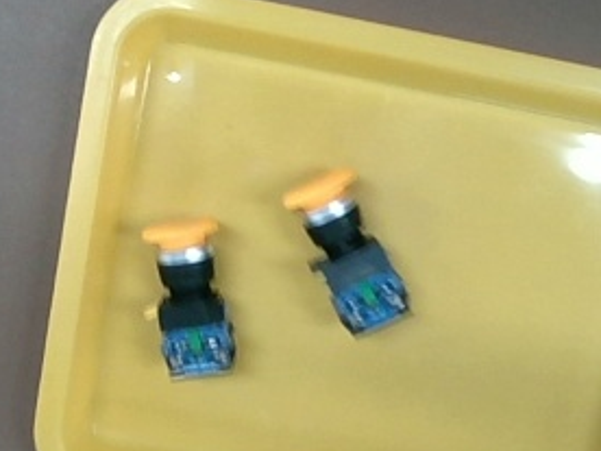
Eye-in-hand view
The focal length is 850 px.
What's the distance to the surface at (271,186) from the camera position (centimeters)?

44.6

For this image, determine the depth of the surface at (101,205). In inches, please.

16.7

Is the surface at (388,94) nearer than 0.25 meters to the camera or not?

No

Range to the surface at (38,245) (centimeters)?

44.4

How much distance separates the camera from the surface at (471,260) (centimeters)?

45.3

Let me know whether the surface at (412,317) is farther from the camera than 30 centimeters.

Yes

